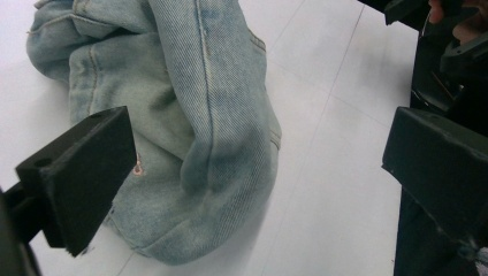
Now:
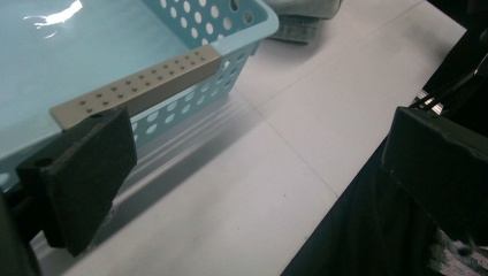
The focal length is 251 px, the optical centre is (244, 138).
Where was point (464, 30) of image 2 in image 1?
[416, 33]
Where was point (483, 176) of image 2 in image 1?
on the gripper
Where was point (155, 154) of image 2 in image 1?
out of view
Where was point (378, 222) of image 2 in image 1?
out of view
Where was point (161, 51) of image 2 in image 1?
out of view
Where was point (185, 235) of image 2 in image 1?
out of view
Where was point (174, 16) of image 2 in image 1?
out of view
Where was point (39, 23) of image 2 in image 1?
out of view
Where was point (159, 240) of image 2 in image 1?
out of view
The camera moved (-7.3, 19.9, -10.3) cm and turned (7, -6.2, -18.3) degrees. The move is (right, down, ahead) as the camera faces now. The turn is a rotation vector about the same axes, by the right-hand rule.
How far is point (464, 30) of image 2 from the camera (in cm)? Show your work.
Same point in image 1: (416, 33)
Lens distortion: small
With the camera's turn undone = (416, 33) rotated by (-7, 6.2, 18.3) degrees = (475, 125)
Parallax in y = 125 - 30 = 95 px
Pixels from centre = 125 - 138 = -13 px
Depth = (focal length * move down - pixels from centre * move ahead) / parallax = (251 * 19.9 - (-13) * (-10.3)) / 95 = (4994.9 - 133.9) / 95 = 4861 / 95 = 51.2 cm
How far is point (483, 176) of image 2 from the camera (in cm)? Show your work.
Same point in image 1: it moves with the camera, so can't triangulate
Estimated depth: about 5.9 cm
